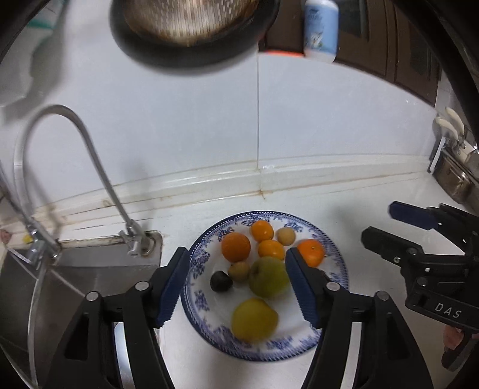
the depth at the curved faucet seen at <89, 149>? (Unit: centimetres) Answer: about 15 cm
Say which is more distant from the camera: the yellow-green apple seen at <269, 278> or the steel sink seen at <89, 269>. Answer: the steel sink
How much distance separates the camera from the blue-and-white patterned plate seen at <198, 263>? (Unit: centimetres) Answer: about 23 cm
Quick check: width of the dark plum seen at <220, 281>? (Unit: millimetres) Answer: about 26 mm
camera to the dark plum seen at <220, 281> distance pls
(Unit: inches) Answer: about 8 in
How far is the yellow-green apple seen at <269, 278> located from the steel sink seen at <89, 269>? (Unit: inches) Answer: about 12 in
